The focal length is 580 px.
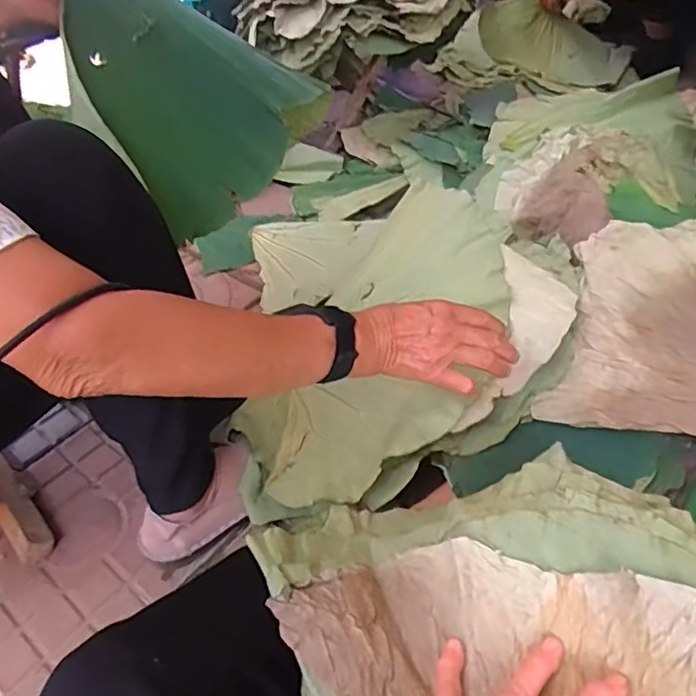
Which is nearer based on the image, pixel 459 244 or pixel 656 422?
pixel 656 422

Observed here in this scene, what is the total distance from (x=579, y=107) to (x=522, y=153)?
238 mm

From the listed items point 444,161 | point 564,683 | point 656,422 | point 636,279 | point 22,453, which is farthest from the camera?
point 444,161

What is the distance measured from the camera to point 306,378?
0.469 metres

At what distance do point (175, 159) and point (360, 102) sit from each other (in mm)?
834

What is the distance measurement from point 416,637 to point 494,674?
0.180 ft

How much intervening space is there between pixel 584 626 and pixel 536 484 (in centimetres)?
11.0

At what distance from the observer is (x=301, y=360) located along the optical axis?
45.0 centimetres

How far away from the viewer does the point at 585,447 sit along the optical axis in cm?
61.8

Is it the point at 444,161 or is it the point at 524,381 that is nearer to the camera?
the point at 524,381

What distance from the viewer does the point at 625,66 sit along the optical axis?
1.633m

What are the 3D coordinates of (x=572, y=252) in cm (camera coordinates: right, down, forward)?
(27.4, -11.7, 70.4)

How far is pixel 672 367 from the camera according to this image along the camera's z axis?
0.595m

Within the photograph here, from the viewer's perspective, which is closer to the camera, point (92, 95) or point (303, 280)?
point (92, 95)

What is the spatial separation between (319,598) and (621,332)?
0.452 metres

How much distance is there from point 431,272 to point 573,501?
1.207 ft

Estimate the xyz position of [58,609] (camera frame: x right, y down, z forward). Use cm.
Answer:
(-33.2, 30.0, 66.3)

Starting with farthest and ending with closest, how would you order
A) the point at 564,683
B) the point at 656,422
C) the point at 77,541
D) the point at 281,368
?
the point at 77,541
the point at 656,422
the point at 281,368
the point at 564,683

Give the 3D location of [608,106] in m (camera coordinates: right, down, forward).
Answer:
(0.534, -0.496, 1.181)

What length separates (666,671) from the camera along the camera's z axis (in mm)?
337

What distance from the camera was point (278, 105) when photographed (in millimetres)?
688

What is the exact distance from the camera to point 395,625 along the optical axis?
1.311 ft

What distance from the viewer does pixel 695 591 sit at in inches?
13.94
